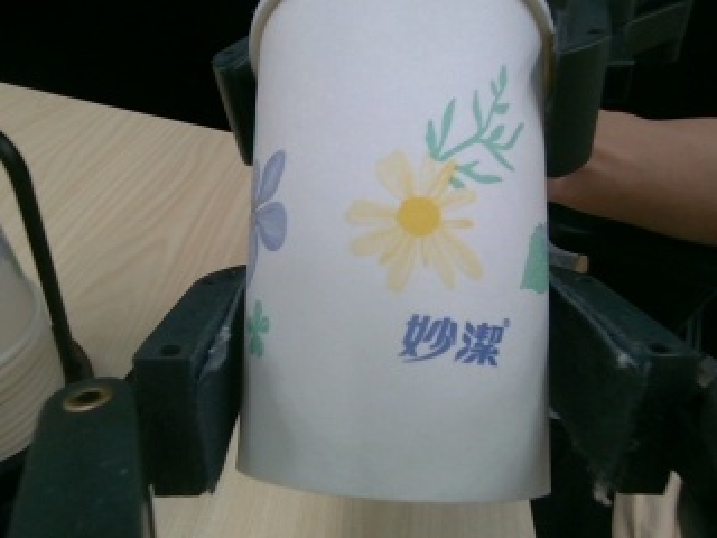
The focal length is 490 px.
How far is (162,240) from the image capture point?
337mm

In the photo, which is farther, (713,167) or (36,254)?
(713,167)

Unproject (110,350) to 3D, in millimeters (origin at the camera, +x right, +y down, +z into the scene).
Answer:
(-132, 44, 255)

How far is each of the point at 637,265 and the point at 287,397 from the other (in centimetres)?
38.5

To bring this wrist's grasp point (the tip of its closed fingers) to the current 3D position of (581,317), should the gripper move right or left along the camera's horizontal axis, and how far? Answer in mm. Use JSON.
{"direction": "right", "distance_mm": 30}

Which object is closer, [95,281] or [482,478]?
[482,478]

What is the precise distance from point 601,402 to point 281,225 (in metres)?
0.056

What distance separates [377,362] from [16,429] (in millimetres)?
187

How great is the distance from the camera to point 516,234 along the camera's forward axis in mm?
75

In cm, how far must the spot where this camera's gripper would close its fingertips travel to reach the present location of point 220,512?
14.7

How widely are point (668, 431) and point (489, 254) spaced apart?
0.035 metres

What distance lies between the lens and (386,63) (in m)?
0.072

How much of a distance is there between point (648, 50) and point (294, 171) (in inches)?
4.09

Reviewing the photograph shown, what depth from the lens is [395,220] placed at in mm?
72

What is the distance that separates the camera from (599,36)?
0.281ft

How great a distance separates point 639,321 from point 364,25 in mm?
62

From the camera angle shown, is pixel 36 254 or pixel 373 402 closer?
pixel 373 402

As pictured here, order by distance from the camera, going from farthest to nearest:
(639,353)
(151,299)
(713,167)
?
(713,167), (151,299), (639,353)

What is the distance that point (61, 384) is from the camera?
0.708 feet

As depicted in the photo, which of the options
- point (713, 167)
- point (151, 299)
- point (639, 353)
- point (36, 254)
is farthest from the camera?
point (713, 167)

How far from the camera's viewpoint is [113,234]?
0.331 meters

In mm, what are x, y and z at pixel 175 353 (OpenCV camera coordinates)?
(-26, 12, 68)

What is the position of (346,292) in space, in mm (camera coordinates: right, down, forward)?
(-2, 3, 72)

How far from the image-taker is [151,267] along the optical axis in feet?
1.025

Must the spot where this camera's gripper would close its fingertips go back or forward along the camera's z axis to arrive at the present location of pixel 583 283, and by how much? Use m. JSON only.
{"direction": "back", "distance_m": 0.024}

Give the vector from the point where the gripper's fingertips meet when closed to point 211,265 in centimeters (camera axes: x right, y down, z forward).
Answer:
(-10.6, -1.0, 21.4)

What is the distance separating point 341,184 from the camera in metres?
0.072
